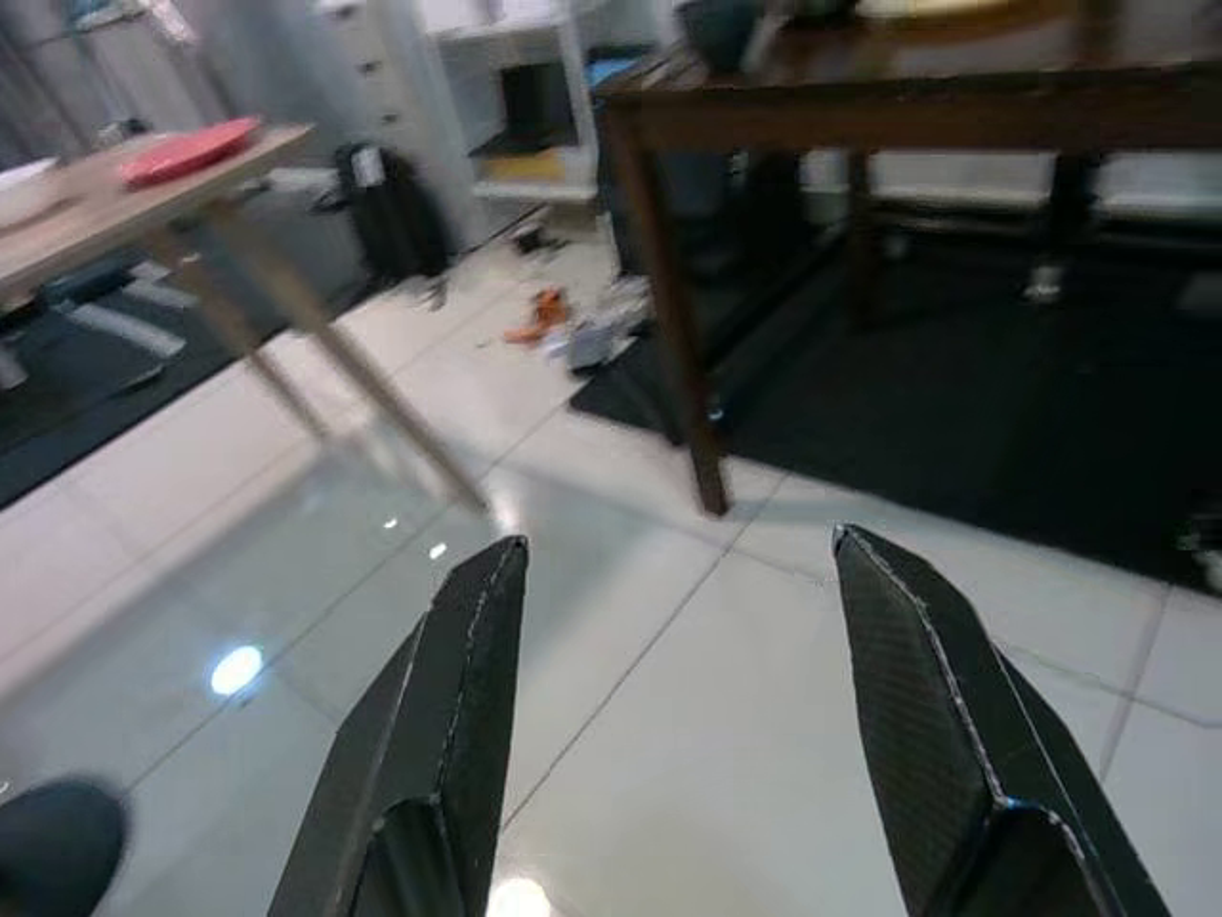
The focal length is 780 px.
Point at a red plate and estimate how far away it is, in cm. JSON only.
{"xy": [186, 151], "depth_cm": 98.2}
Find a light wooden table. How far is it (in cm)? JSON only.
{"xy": [144, 193], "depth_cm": 92.9}
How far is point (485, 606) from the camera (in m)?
0.089
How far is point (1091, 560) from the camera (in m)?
0.961
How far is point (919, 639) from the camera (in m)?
0.080
